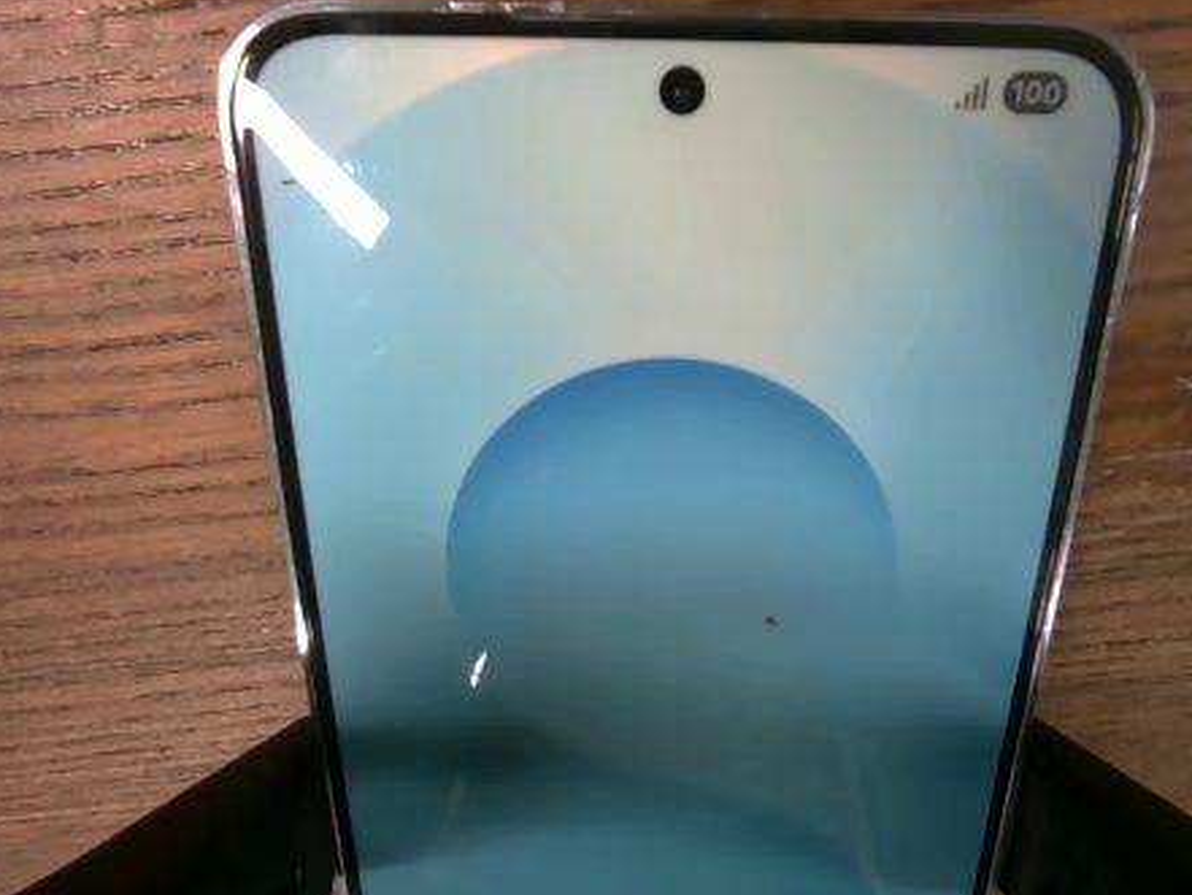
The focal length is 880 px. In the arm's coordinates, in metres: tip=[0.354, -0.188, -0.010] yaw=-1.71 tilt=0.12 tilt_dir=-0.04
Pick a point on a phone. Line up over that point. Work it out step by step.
Phone: at (685, 263)
Where the gripper would land: (668, 764)
Offset right in the image: about 0.000 m
Offset up in the image: about 0.055 m
Image right, in the arm's axes = (cos(yaw), sin(yaw)) = (cos(-1.71), sin(-1.71)) = (-0.139, -0.990)
Image up, in the arm's axes = (-sin(yaw), cos(yaw)) = (0.990, -0.139)
Move = offset right * image right + offset up * image up = 0.000 * (-0.139, -0.990) + 0.055 * (0.990, -0.139) = (0.054, -0.008) m
Target = tip + move = (0.354, -0.188) + (0.054, -0.008) = (0.408, -0.196) m
Distance to move = sqrt(0.054^2 + (-0.008)^2) = 0.055 m
Lined up before moving (within 0.02 m)? 0.055 >= 0.02, so no
